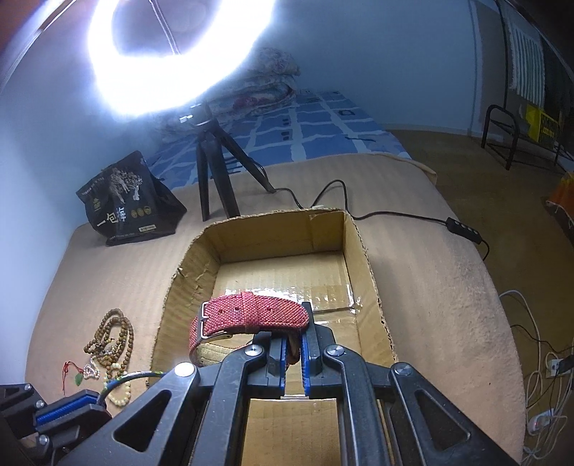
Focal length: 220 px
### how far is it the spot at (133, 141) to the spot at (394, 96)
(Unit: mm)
1611 mm.

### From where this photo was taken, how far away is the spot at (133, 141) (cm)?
75.6 cm.

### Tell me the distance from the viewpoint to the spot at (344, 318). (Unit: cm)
20.0 cm.

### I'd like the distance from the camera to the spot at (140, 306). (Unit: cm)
25.9 cm.

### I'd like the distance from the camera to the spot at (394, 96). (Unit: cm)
113.6 cm.

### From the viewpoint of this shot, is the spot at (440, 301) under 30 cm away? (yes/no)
Yes.

